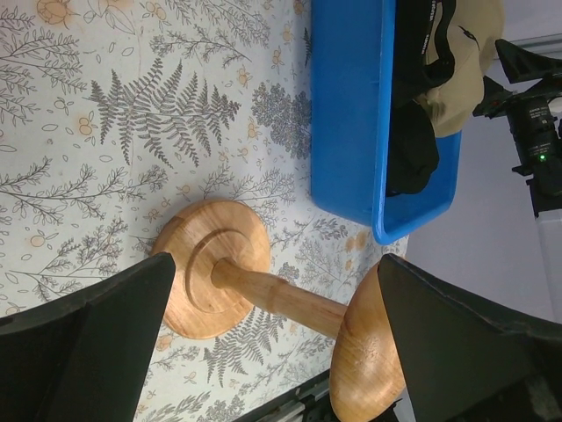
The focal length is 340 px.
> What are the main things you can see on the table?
A wooden stand and a plastic bin holding cloth items
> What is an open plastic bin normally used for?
Storing or carrying things
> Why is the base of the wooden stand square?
The base of the stand is actually round, not square.
> Determine whether the wooden stand near (x=263, y=294) is within 40 centimeters of the end-effector fingertips. (Y/N)
Y
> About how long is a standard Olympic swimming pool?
An Olympic swimming pool is 50 metres long.
